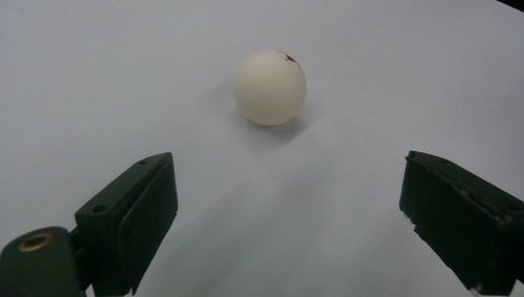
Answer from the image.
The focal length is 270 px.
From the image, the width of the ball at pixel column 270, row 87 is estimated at thirty-seven millimetres.
